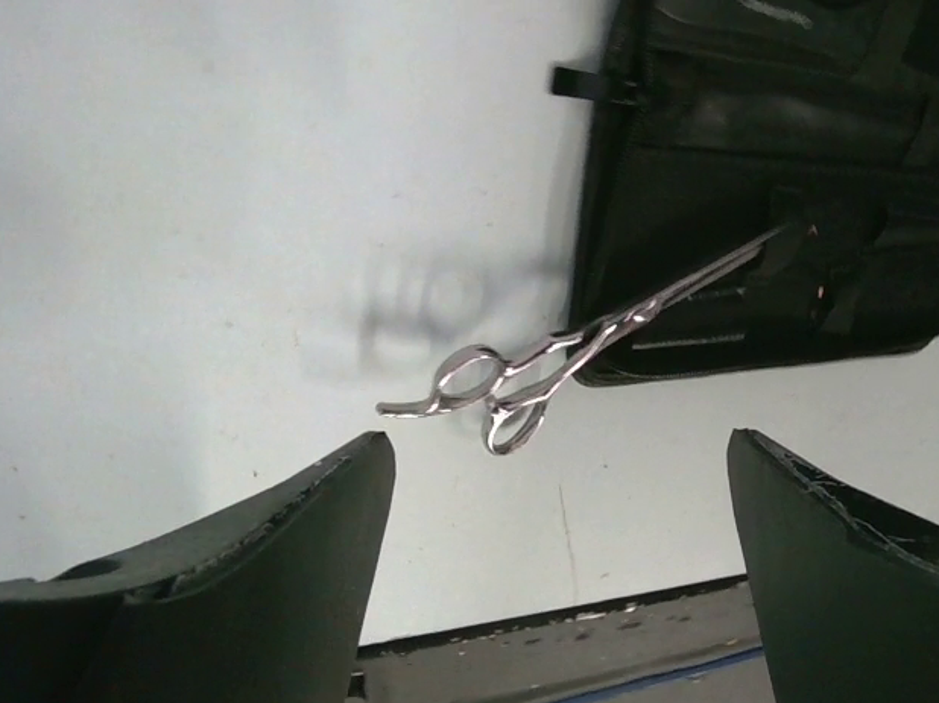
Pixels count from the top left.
Q1. What lateral offset do the fingertips have to make up to be aligned with the black case at pixel (839, 113) (centimetres)?
A1. 10.7 centimetres right

Q2. How far apart are the fingertips and the scissors (centimetres)?
A2. about 10.9 centimetres

Q3. How far away from the viewer does the black case at pixel (839, 113) sit (centimetres)?
A3. about 25.2 centimetres

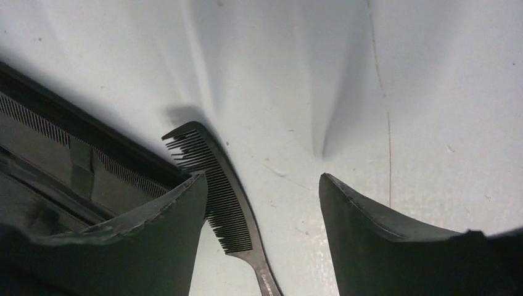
Q4. What lateral offset do the fingertips have to make up to be aligned with the comb at pixel (198, 153) (centimetres)?
A4. 4.3 centimetres left

Q5. How far away from the viewer does the comb at pixel (198, 153) sit (centimetres)?
A5. about 17.8 centimetres

